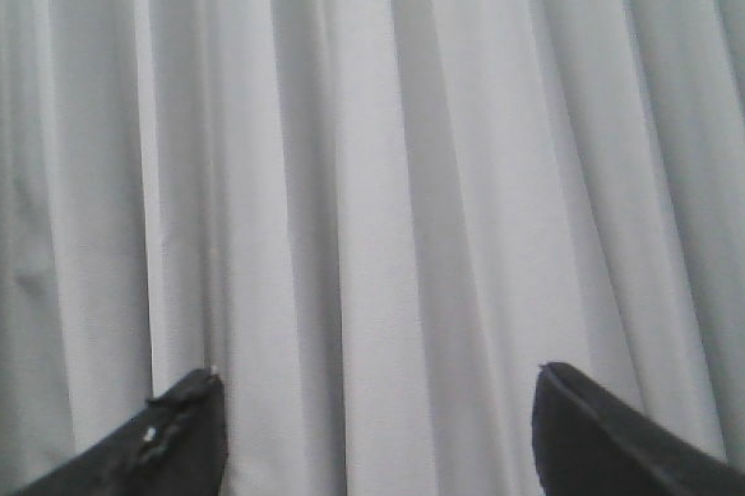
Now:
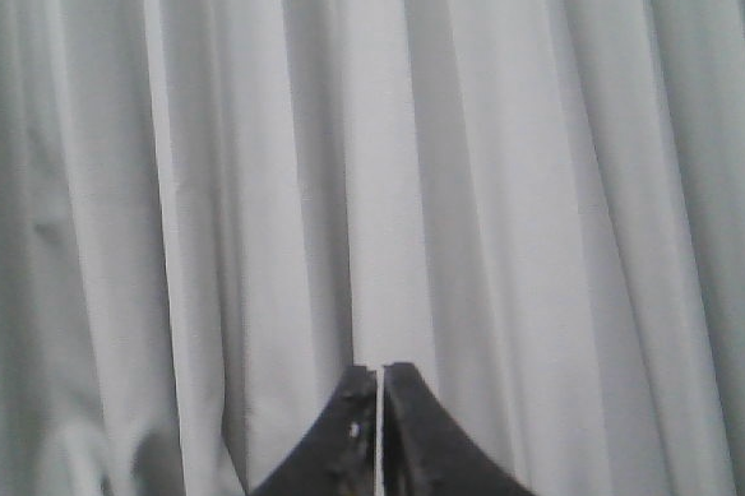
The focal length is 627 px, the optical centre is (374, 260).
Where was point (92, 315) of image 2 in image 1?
[70, 370]
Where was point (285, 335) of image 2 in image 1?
[272, 392]
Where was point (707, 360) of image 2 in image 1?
[713, 420]
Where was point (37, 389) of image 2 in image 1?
[9, 449]
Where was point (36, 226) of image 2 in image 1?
[18, 277]
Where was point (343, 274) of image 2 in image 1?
[335, 328]
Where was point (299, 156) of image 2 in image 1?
[290, 206]
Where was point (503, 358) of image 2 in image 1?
[501, 417]
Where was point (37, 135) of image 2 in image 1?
[24, 184]
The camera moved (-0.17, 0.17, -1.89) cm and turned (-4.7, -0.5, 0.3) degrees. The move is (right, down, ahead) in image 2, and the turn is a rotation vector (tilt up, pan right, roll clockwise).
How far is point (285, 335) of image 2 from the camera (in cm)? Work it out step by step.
Match in image 1: (272, 392)
Lens distortion: small
Corrected for the turn = (272, 392) rotated by (4.7, 0.5, -0.3) degrees = (280, 339)
Shift in x = 280 - 285 = -5 px, too small to triangulate
Estimated depth ≈ 62.2 cm
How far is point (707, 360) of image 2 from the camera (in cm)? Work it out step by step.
Match in image 1: (713, 420)
Lens distortion: small
Corrected for the turn = (713, 420) rotated by (4.7, 0.5, -0.3) degrees = (715, 365)
Shift in x = 715 - 707 = 8 px, too small to triangulate
Estimated depth ≈ 67.8 cm
